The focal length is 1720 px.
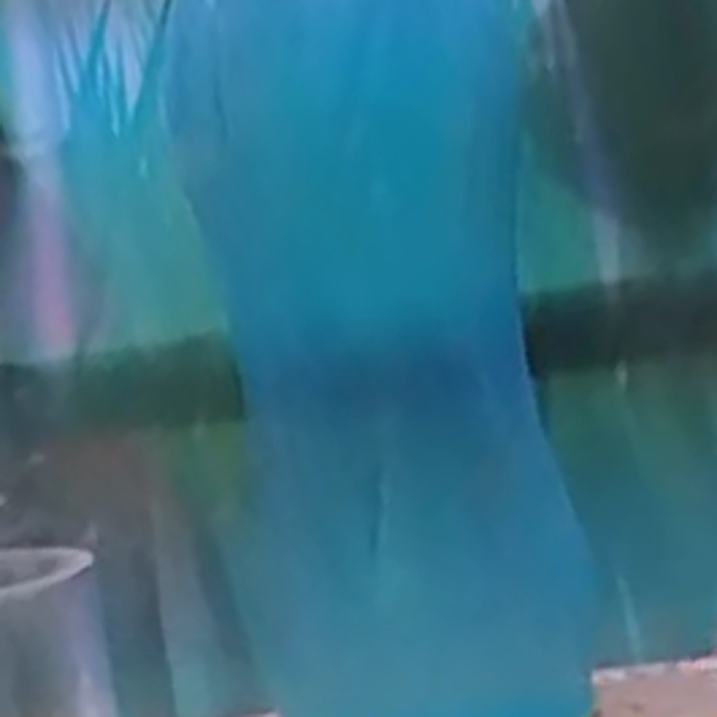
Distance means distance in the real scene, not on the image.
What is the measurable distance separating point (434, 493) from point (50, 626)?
14.2 centimetres

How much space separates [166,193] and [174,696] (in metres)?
0.165

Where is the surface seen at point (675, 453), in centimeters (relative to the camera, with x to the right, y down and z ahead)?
(10.5, 3.2, 57.6)

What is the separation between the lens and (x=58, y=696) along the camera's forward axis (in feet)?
1.805

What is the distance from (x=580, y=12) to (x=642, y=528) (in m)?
0.169

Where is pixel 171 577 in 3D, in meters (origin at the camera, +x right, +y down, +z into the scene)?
(-0.062, 0.072, 0.560)

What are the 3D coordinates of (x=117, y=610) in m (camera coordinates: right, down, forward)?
(-0.079, 0.083, 0.556)

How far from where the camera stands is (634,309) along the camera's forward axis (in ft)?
1.863

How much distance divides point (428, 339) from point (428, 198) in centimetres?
4.8

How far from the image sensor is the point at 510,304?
1.722ft

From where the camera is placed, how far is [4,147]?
22.17 inches

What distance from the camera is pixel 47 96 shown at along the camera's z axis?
565 millimetres

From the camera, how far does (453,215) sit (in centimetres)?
54.2

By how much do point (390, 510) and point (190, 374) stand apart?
8.9cm

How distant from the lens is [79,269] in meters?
0.576

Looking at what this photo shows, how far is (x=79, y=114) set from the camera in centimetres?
57.6

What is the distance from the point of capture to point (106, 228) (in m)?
0.572
